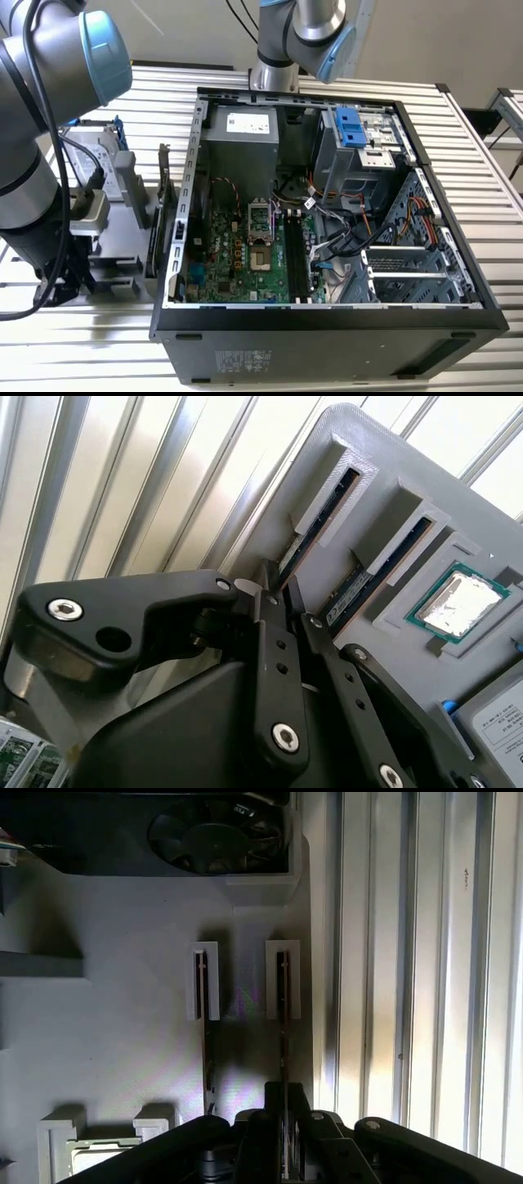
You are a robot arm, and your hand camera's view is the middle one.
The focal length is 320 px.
Teleop here, how wide is the processor chip at (x=456, y=601) so I can set the jaws?
A) 1.4 cm B) 2.2 cm C) 3.5 cm
-> C
Let me know the depth of the processor chip at (x=456, y=601).
A) 7.8 cm B) 15.6 cm C) 31.3 cm
-> B
